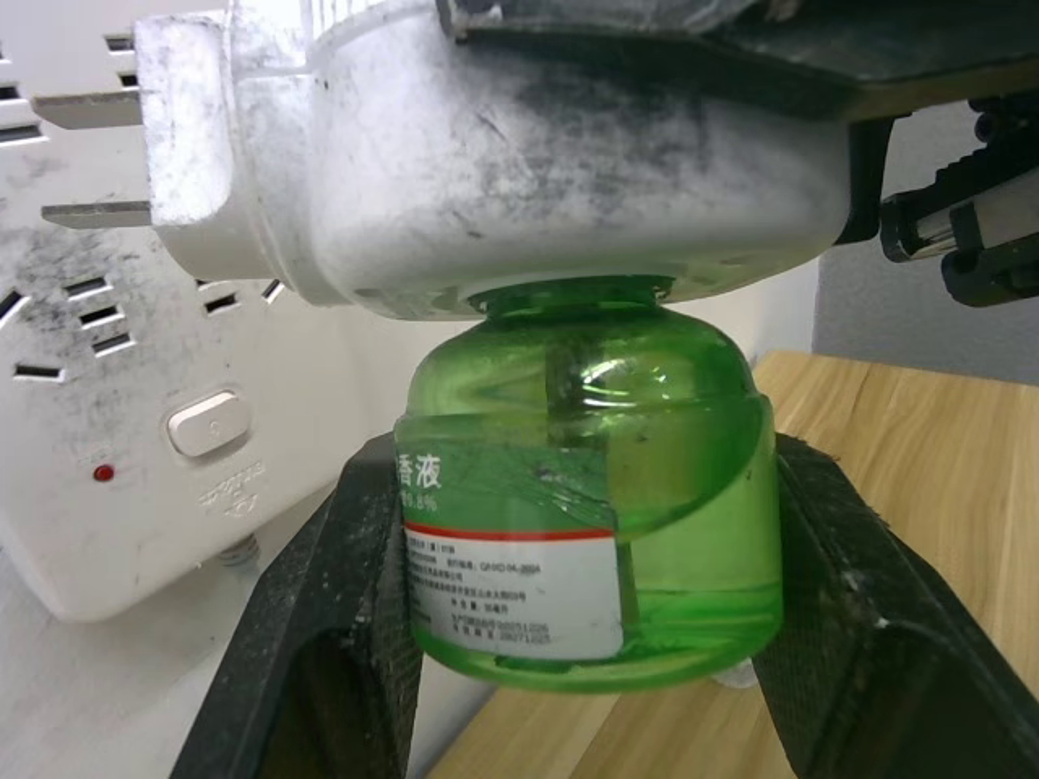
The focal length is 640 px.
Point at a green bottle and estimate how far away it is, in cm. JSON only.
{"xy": [586, 438], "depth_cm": 6.0}
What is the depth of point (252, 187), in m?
0.061
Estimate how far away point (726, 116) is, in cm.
5.1
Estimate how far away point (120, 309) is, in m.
0.142
